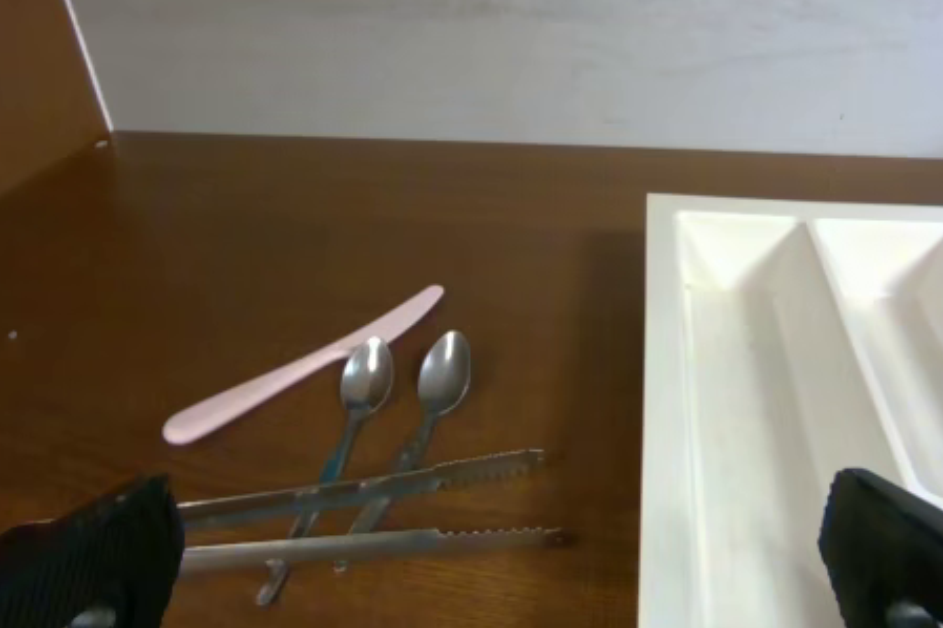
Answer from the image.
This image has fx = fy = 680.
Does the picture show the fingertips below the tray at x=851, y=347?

yes

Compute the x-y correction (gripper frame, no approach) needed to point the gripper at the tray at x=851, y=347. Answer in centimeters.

right 15.5 cm, then down 9.4 cm

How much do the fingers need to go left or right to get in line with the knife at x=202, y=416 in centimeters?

left 15.5 cm

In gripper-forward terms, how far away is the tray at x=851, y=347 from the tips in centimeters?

18.8 cm

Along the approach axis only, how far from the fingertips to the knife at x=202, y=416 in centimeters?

20.7 cm

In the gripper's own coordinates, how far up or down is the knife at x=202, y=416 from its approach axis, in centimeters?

down 14.8 cm

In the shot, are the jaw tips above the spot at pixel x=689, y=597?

yes

